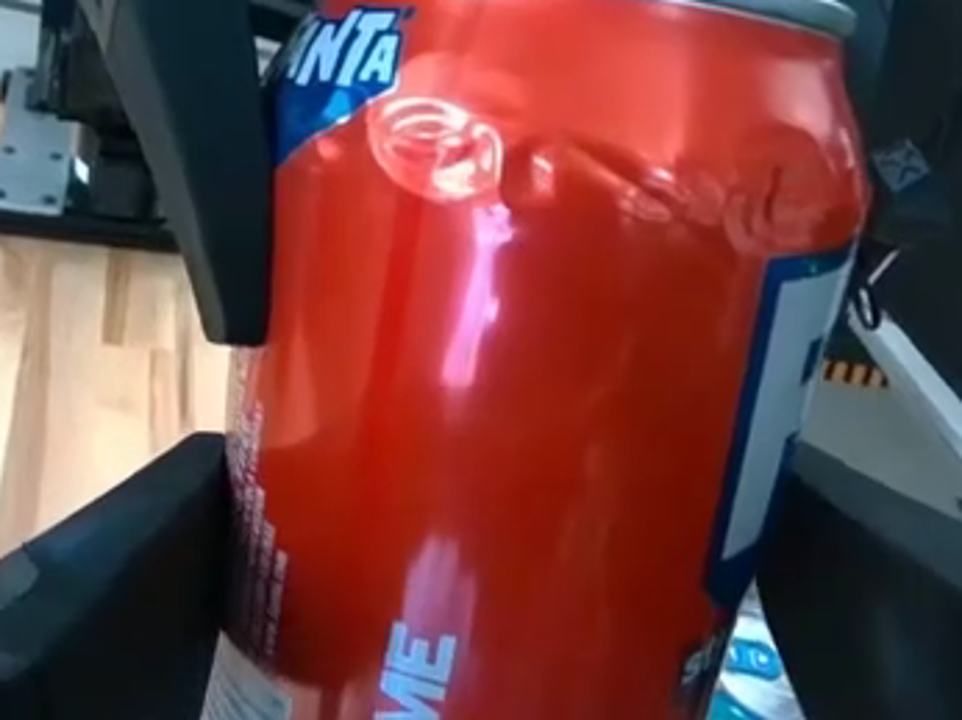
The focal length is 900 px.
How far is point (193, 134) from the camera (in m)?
0.08
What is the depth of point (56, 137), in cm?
64.6
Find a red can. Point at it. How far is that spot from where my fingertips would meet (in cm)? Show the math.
Where the fingertips would meet: pixel (491, 474), depth ~ 11.0 cm
Red can: pixel (571, 170), depth ~ 7.0 cm
Forward = object depth - fingertip depth = 7.0 - 11.0 = -4.0 cm
Right of the fingertips ~ 0.3 cm
Down from the fingertips ~ -3.0 cm
Total distance = sqrt(forward**2 + right**2 + down**2) = sqrt((-4.0)**2 + 0.3**2 + (-3.0)**2) = 5.0 cm
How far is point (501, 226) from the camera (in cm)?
7.1
